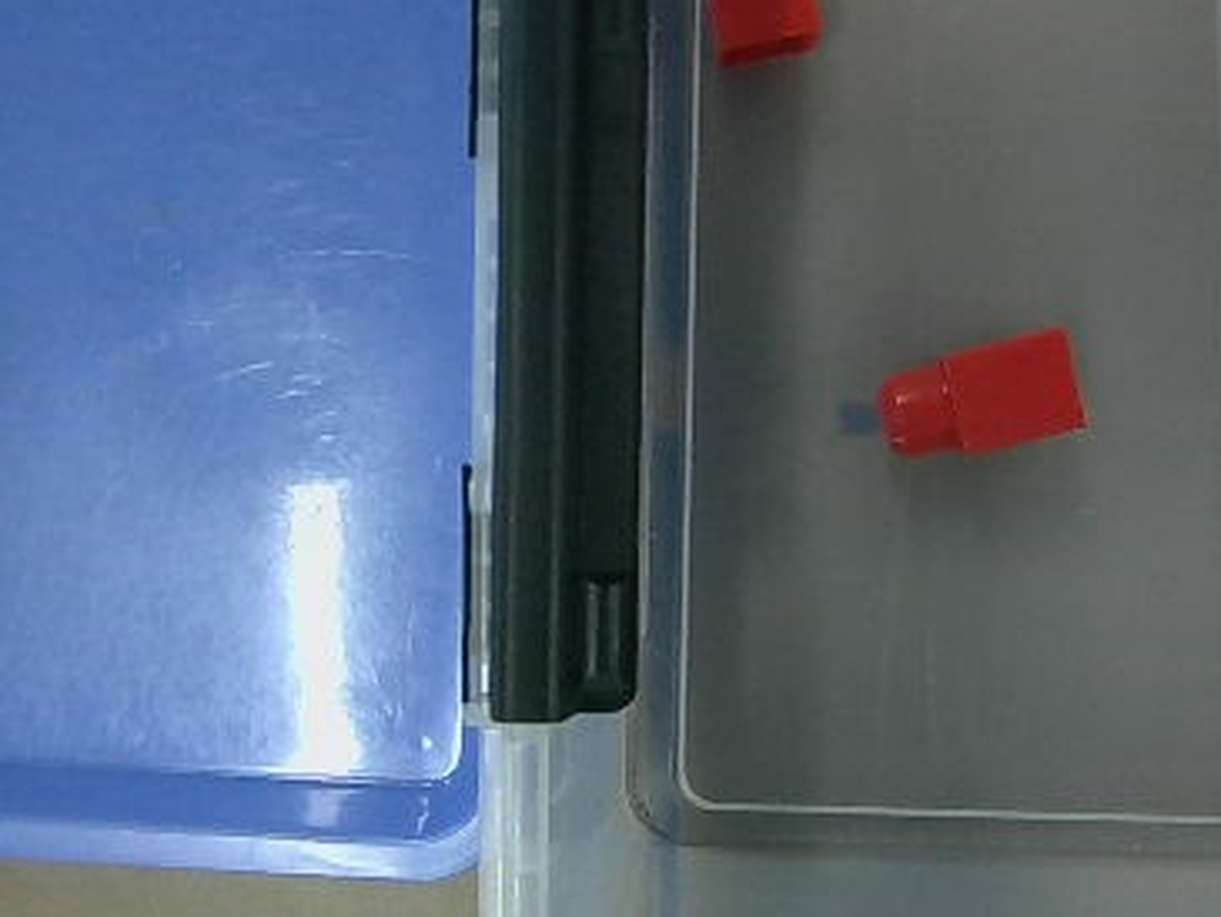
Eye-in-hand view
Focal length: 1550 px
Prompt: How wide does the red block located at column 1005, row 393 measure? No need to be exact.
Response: Roughly 0.03 m.

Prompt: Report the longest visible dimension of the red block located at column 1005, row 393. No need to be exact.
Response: Somewhere around 0.06 m.

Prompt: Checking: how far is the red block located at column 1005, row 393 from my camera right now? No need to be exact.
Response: It's about 0.46 m away.

